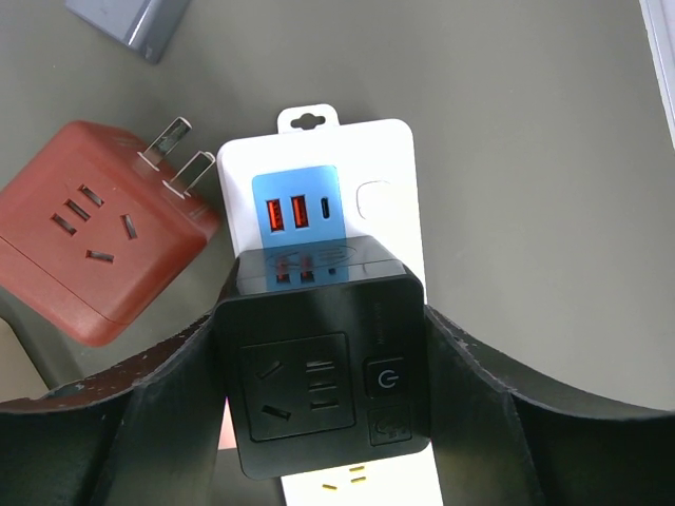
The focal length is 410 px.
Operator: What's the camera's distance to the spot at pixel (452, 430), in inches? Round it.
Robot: 4 in
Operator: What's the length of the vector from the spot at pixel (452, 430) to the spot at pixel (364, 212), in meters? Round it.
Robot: 0.09 m
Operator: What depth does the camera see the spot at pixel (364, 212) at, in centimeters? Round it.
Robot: 17 cm
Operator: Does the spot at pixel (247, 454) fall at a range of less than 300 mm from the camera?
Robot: yes
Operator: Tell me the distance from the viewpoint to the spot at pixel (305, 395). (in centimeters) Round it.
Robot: 12 cm
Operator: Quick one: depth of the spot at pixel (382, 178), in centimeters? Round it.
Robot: 17 cm
